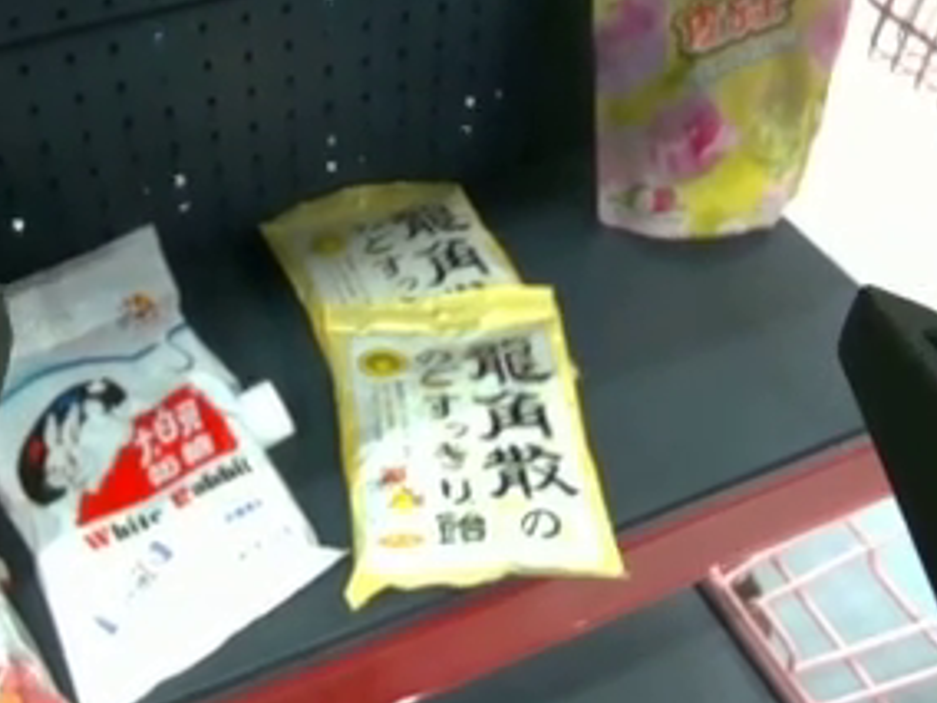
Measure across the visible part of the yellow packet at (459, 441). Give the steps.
Real size ≈ 12.1 cm
Endpoints: (345, 455), (581, 428)
Size in the image = sqrt((581 - 345)^2 + (455 - 428)^2) = 238 px
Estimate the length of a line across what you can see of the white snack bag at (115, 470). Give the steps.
Real size ≈ 12.1 cm
Endpoints: (18, 527), (238, 400)
Size in the image = sqrt((238 - 18)^2 + (527 - 400)^2) = 254 px
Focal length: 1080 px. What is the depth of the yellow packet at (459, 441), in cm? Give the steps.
Depth = focal length * real size / size in the image = 1080 * 12.1 / 238 = 54.9 cm
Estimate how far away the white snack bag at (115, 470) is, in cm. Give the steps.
Depth = focal length * real size / size in the image = 1080 * 12.1 / 254 = 51.4 cm
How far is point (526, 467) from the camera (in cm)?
53.7
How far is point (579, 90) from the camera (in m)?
0.705
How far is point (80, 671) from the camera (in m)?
0.479
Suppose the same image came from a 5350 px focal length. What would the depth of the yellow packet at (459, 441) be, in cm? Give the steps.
Depth = focal length * real size / size in the image = 5350 * 12.1 / 238 = 272.0 cm
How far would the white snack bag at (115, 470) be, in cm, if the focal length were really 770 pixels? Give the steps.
Depth = focal length * real size / size in the image = 770 * 12.1 / 254 = 36.7 cm
